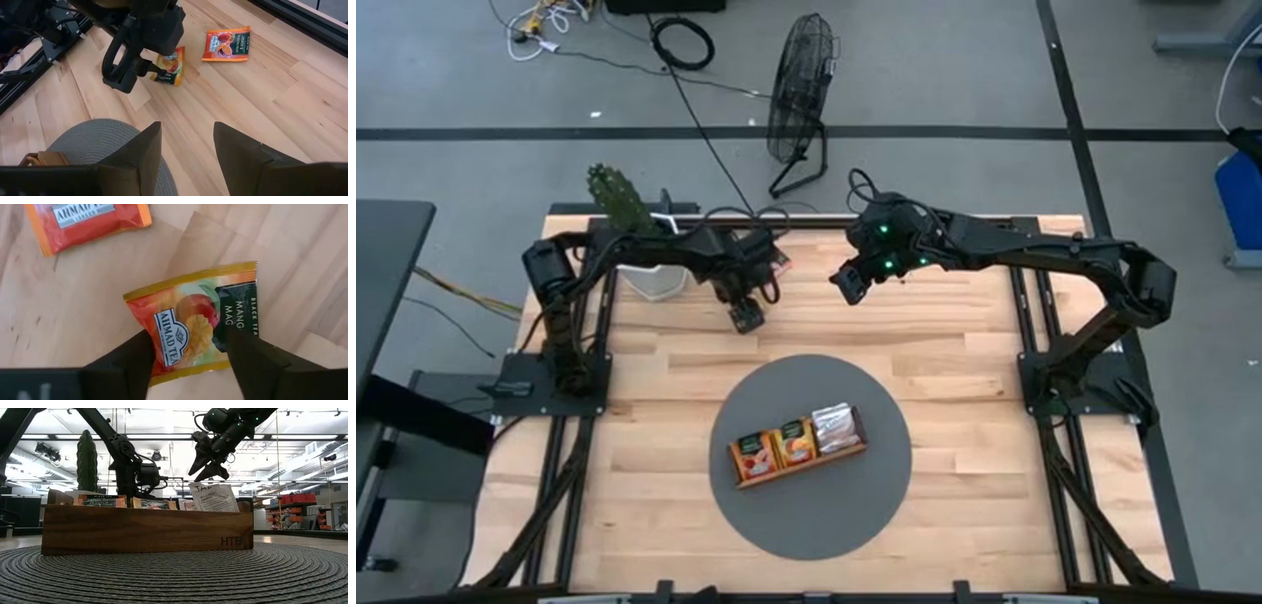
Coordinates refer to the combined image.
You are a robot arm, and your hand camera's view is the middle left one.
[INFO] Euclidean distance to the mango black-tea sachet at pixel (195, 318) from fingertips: 2 cm
